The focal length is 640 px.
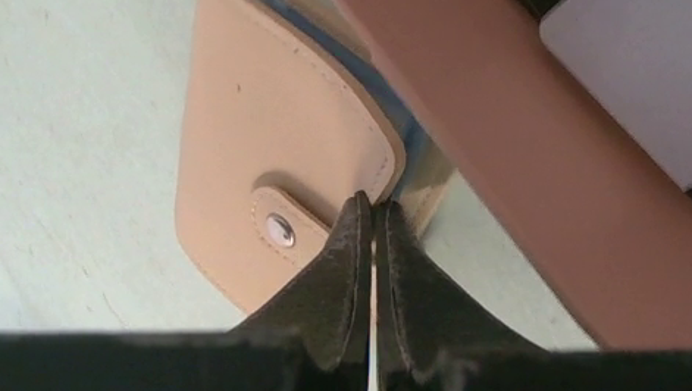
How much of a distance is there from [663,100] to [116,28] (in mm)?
180

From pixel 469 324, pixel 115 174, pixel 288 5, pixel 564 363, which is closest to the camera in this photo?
pixel 564 363

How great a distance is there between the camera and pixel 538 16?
0.099 m

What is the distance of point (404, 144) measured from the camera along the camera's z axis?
140 millimetres

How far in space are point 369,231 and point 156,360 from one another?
0.296ft

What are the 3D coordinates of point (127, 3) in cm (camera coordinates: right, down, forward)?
(-7.0, -6.2, 20.2)

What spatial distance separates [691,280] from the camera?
0.092m

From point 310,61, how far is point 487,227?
5.5cm

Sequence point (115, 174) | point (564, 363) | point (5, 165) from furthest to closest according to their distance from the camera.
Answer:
point (5, 165) → point (115, 174) → point (564, 363)

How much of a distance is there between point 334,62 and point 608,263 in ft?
0.237

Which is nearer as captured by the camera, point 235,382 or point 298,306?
point 235,382

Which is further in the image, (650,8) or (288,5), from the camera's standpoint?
(288,5)

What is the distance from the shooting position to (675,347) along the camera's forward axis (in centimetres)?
8.6

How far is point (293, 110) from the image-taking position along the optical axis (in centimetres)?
14.6

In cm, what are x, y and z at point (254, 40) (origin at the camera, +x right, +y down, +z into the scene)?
(-2.1, -3.5, 14.3)

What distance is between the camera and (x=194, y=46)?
0.160 metres

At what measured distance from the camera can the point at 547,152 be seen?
0.090 m

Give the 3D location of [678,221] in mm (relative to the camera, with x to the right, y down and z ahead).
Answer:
(52, 4, 97)

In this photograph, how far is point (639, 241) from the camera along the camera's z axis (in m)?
0.091

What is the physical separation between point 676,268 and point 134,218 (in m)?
0.234

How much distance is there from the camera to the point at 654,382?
0.032 meters

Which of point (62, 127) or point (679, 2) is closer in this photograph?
point (679, 2)

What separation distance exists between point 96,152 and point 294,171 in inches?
5.82
